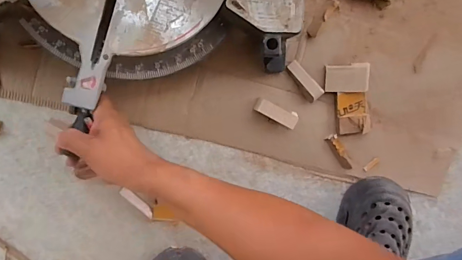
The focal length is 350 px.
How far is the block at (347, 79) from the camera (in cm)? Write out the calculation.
Edges: (324, 77), (369, 77)
Real size ≈ 7.1 cm
Size in pixels = 369 − 324 = 45 px
Distance = focal length × real size / size in pixels = 350 × 7.1 / 45 = 55.2 cm
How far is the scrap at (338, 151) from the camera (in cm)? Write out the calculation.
Edges: (329, 135), (351, 169)
Real size ≈ 6.6 cm
Size in pixels = √((351 − 329)² + (169 − 135)²) = 40 px
Distance = focal length × real size / size in pixels = 350 × 6.6 / 40 = 57.8 cm
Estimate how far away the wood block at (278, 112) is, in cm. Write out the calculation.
Edges: (255, 102), (297, 123)
Real size ≈ 7.2 cm
Size in pixels = √((297 − 255)² + (123 − 102)²) = 47 px
Distance = focal length × real size / size in pixels = 350 × 7.2 / 47 = 53.6 cm
